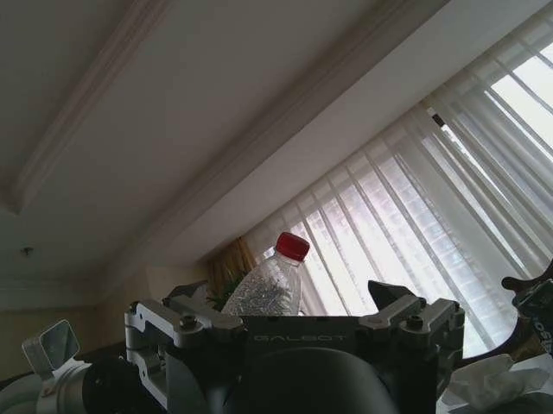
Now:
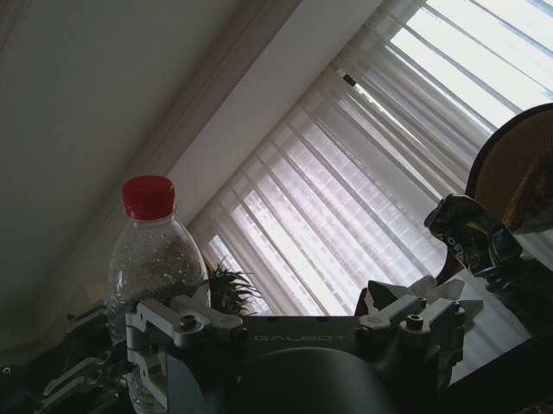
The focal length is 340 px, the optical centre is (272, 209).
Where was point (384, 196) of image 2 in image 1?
[450, 241]
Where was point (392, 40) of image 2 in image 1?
[494, 87]
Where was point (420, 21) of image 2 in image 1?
[529, 70]
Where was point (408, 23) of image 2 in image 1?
[515, 71]
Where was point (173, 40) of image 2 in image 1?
[273, 58]
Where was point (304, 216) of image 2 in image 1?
[362, 246]
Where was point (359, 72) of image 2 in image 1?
[451, 114]
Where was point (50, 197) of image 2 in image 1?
[136, 180]
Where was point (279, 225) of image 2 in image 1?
[335, 249]
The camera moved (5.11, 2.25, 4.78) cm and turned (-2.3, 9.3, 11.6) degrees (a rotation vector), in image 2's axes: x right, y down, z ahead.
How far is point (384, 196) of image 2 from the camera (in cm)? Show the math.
In image 1: (450, 241)
Lens distortion: small
With the camera's turn undone = (450, 241) rotated by (2.3, -9.3, -11.6) degrees = (386, 197)
Disparity in x = 386 - 384 = 2 px, too small to triangulate
Depth by eye ≈ 243.6 cm
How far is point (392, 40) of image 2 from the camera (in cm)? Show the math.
In image 1: (494, 87)
Lens distortion: small
With the camera's turn undone = (494, 87) rotated by (2.3, -9.3, -11.6) degrees = (398, 47)
Disparity in y = 47 - 40 = 7 px, too small to triangulate
Depth by eye ≈ 247.6 cm
